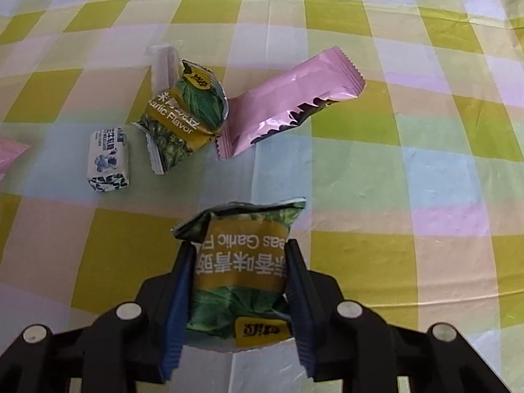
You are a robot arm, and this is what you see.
Operator: Reading the photo as a north-up map, which of the green packet seen at (240, 265) or the pink snack pouch seen at (277, 105) would you reach first when walking in from its northern edge?
1. the pink snack pouch 2. the green packet
Robot: 1. the pink snack pouch
Operator: Treating the image as a 2D array with row 0 at the bottom, is the pink snack pouch seen at (277, 105) in a higher-numbered row than the green packet seen at (240, 265)?
1. no 2. yes
Robot: 2. yes
Operator: If you set aside whichever of the green packet seen at (240, 265) and the pink snack pouch seen at (277, 105) is farther from the camera, is the green packet seen at (240, 265) what remains?
1. yes 2. no
Robot: 1. yes
